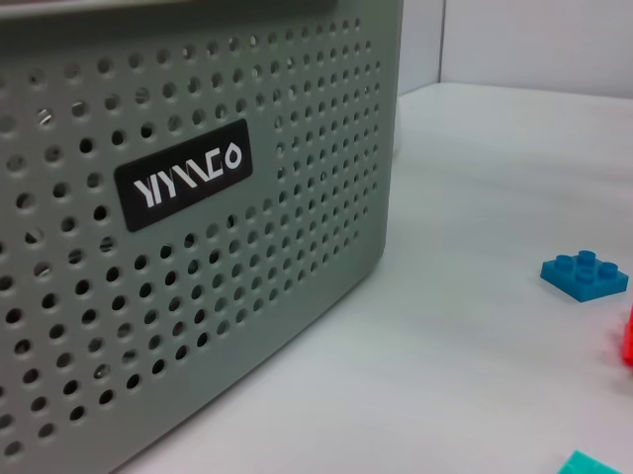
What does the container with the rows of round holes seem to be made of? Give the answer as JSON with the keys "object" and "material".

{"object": "container with rows of round holes", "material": "plastic"}

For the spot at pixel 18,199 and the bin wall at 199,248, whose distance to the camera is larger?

the bin wall at 199,248

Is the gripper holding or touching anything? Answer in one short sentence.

No gripper fingers are in view, and nothing can be seen being held or touched.

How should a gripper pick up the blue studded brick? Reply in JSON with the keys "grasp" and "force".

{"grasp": "close the jaws on two opposite sides of the brick, then lift straight up", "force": "light to moderate"}

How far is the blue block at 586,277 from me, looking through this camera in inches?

12.6 inches

